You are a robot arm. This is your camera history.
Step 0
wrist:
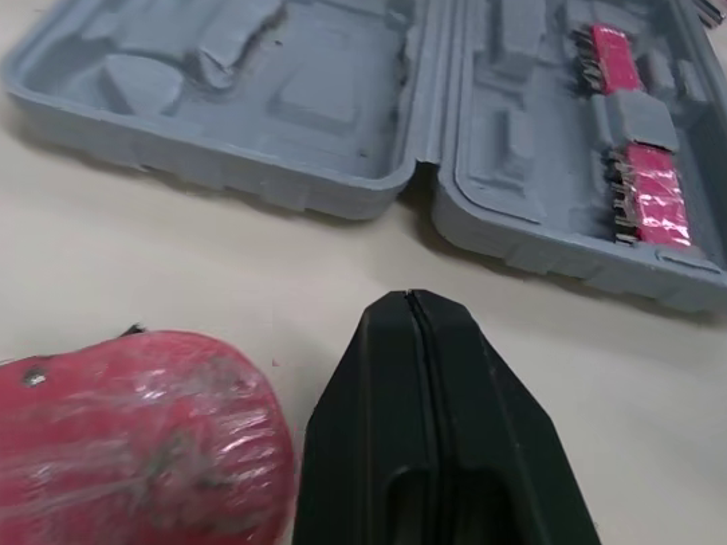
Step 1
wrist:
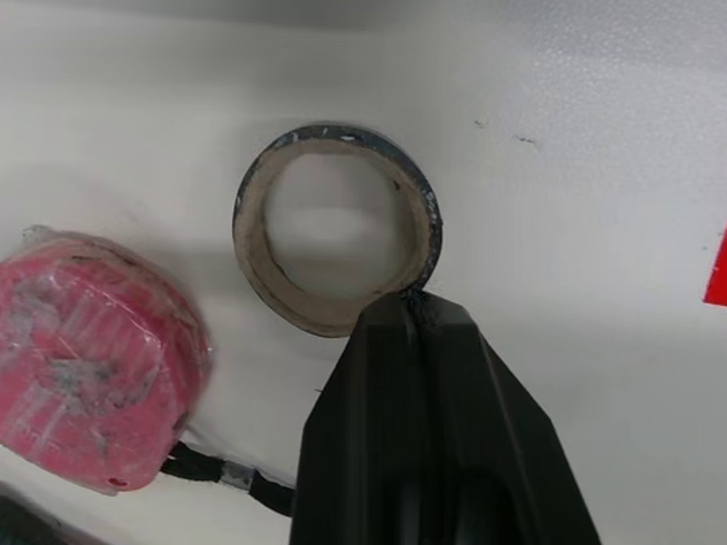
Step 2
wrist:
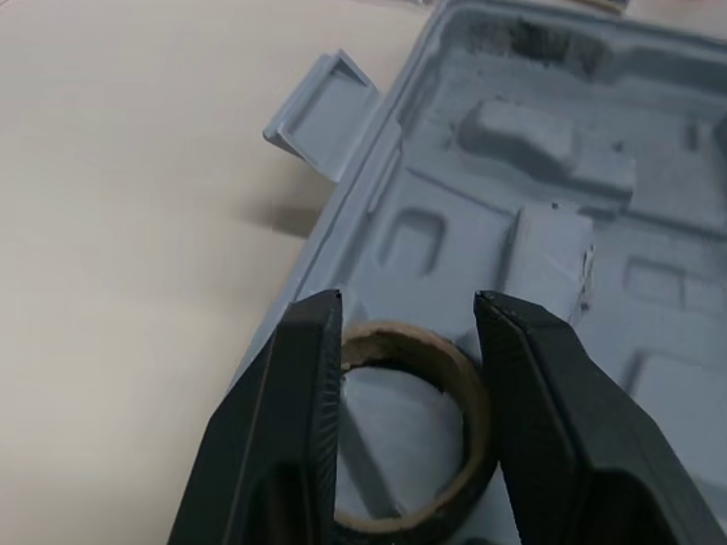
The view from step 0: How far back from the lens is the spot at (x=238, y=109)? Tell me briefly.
163 millimetres or so.
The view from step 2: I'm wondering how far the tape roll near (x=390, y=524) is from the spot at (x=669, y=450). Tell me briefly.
Around 43 millimetres.
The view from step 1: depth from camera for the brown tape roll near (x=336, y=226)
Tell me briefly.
About 104 millimetres from the camera.
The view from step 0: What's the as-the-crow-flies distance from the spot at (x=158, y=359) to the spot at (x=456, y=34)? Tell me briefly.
The distance is about 163 millimetres.
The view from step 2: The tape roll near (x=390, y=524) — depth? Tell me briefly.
I'd say 84 millimetres.
